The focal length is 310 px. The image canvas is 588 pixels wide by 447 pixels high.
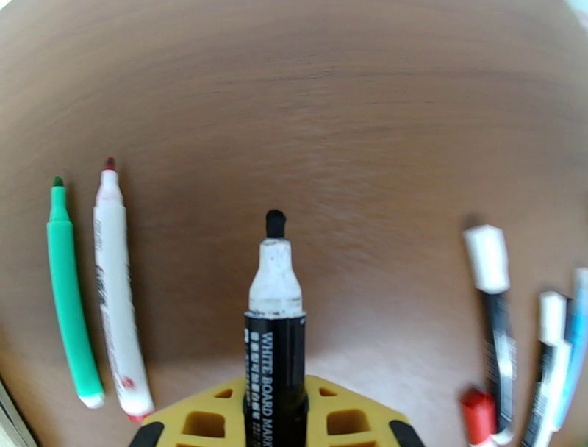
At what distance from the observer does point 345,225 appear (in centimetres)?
14.2

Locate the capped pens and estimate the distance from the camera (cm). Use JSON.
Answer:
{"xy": [494, 323], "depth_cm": 12.8}

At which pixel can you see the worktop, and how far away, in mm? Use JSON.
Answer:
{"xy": [367, 110], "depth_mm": 147}

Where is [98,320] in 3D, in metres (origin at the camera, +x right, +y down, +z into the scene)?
(-0.093, 0.045, 0.135)

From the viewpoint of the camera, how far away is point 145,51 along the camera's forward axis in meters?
0.15

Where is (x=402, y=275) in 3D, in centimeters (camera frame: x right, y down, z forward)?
(5.9, 2.0, 14.0)

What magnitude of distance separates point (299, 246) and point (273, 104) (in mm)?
72

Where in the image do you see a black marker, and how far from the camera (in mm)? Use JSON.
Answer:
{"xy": [275, 345], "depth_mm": 68}

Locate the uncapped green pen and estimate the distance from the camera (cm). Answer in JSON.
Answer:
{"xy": [70, 294], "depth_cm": 12.4}

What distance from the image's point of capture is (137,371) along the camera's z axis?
120 mm

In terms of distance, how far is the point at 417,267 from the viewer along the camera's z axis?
0.14 metres

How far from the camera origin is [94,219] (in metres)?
0.14

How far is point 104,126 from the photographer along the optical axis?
14.4 centimetres

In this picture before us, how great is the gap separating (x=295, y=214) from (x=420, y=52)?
0.13m

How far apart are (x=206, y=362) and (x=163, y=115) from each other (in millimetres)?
125

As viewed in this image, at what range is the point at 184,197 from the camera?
0.463 feet

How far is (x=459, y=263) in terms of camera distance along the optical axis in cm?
14.1
